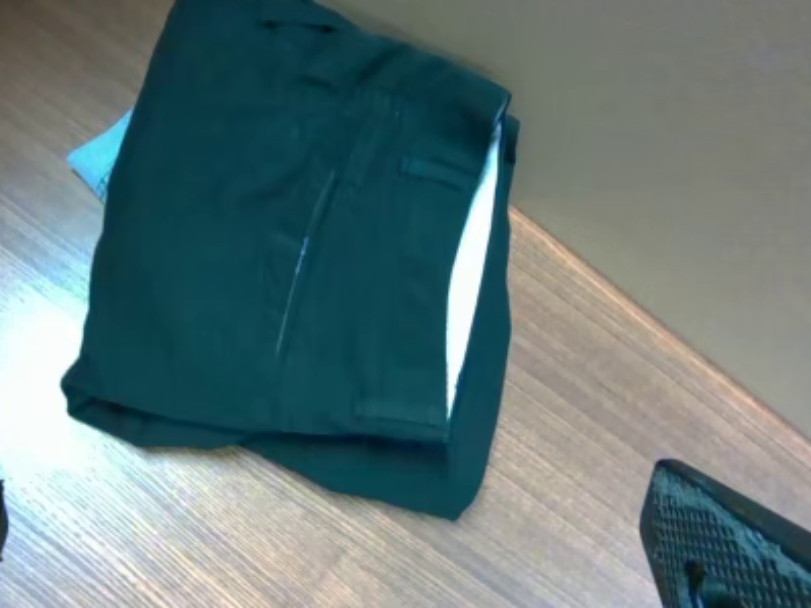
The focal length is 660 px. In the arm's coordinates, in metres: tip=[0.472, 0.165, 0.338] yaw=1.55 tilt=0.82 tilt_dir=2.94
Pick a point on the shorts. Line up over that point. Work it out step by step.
Shorts: at (290, 237)
Spot straight below the gripper: (226, 494)
Gap right in the image ≈ 0.028 m
Gap up in the image ≈ 0.148 m
Image right, in the arm's axes = (cos(yaw), sin(yaw)) = (cos(1.55), sin(1.55)) = (0.021, 1.000)
Image up, in the arm's axes = (-sin(yaw), cos(yaw)) = (-1.000, 0.021)
Move = gap right · image right + gap up · image up = 0.028 · (0.021, 1.000) + 0.148 · (-1.000, 0.021) = (-0.147, 0.031) m
Goal = tip + move = (0.472, 0.165) + (-0.147, 0.031) = (0.325, 0.196) m
Distance to move = √((-0.147)² + 0.031²) = 0.150 m
Already lined up (within 0.02 m)? 0.150 ≥ 0.02, so no
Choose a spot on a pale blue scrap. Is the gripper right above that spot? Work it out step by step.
Pale blue scrap: at (94, 158)
Spot straight below the gripper: (226, 494)
Gap right in the image ≈ -0.104 m
Gap up in the image ≈ 0.218 m
Image right, in the arm's axes = (cos(yaw), sin(yaw)) = (cos(1.55), sin(1.55)) = (0.021, 1.000)
Image up, in the arm's axes = (-sin(yaw), cos(yaw)) = (-1.000, 0.021)
Move = gap right · image right + gap up · image up = -0.104 · (0.021, 1.000) + 0.218 · (-1.000, 0.021) = (-0.220, -0.099) m
Goal = tip + move = (0.472, 0.165) + (-0.220, -0.099) = (0.252, 0.066) m
Distance to move = √((-0.220)² + (-0.099)²) = 0.241 m
Lined up (within 0.02 m)? 0.241 ≥ 0.02, so no
